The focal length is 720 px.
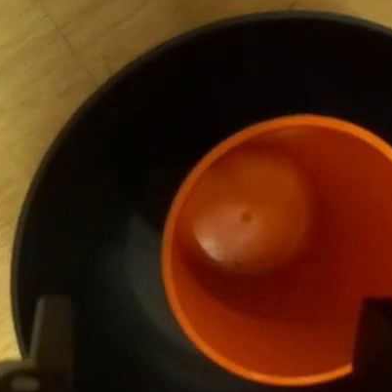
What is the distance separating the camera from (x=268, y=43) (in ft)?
0.806

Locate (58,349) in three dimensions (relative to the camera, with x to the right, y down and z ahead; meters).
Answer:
(-0.026, 0.029, 0.131)

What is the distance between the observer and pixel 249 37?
0.790 ft

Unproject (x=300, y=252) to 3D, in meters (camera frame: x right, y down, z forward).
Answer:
(0.041, 0.023, 0.297)

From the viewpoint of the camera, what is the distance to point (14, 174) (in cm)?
29.1

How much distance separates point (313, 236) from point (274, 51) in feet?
0.263

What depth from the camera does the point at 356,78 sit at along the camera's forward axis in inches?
10.05

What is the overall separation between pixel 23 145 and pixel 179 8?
82 millimetres

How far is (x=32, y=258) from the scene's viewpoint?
23.5 cm

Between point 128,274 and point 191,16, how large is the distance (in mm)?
105

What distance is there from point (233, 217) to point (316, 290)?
46 millimetres

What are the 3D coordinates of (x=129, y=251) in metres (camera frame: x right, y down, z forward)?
(-0.027, 0.022, 0.288)

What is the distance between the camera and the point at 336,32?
0.237 metres

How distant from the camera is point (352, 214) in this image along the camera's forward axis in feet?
0.891

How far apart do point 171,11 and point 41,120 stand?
0.218 ft

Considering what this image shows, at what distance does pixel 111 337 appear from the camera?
280 millimetres

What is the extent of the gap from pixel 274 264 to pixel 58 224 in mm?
96

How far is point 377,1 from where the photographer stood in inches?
11.64
